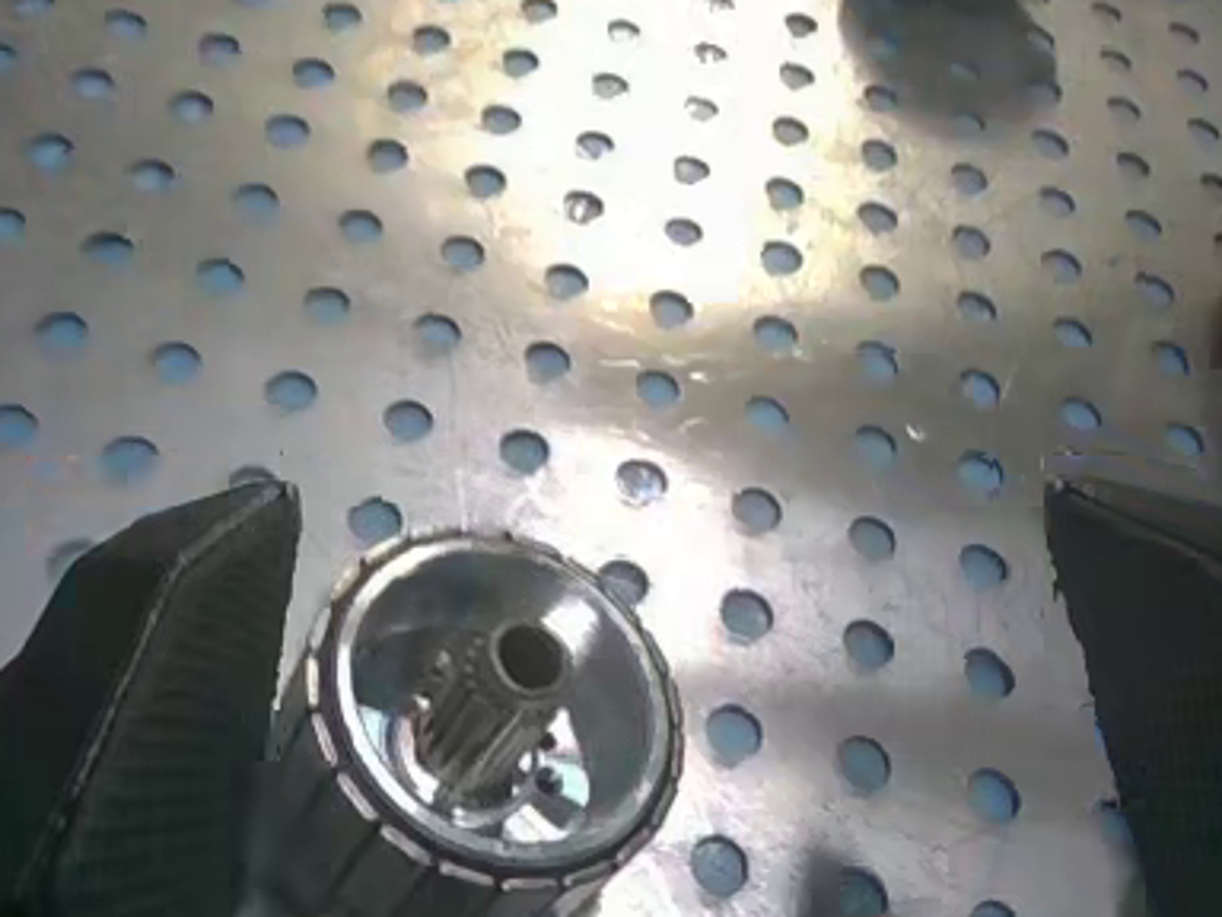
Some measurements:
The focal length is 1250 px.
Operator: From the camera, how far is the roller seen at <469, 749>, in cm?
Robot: 10.5 cm
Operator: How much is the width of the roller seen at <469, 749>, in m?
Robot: 0.042 m
